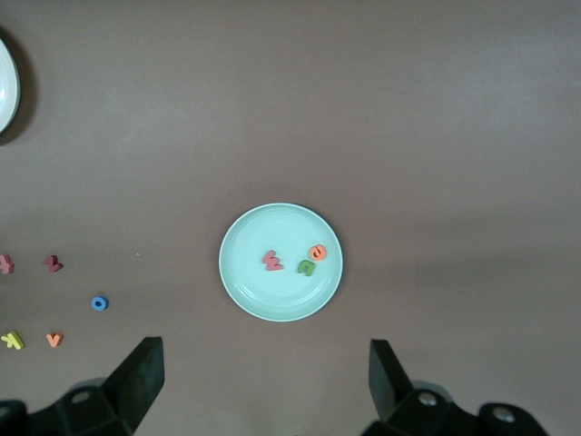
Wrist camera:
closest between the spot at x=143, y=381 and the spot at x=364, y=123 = spot at x=143, y=381
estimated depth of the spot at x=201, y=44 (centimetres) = 53
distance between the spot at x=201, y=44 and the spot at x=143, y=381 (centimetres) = 52
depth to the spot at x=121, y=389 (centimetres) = 11
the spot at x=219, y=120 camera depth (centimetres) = 55
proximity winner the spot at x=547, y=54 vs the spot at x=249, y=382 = spot at x=547, y=54
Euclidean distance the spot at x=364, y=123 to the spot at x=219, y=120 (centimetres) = 23
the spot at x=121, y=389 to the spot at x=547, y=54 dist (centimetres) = 66
